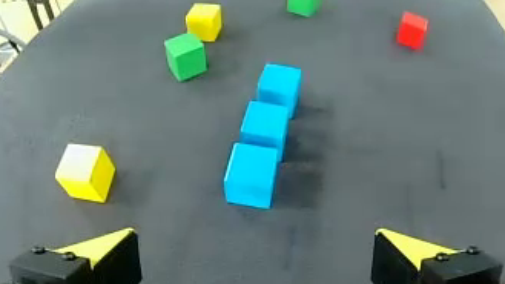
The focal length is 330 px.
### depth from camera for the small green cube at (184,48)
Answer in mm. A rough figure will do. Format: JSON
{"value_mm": 282}

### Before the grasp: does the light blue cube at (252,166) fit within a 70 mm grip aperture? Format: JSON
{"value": true}

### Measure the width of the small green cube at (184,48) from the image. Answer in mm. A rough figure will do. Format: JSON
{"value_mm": 35}

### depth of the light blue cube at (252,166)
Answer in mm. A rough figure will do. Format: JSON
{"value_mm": 201}

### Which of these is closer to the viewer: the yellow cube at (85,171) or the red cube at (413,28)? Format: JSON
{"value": "yellow cube"}

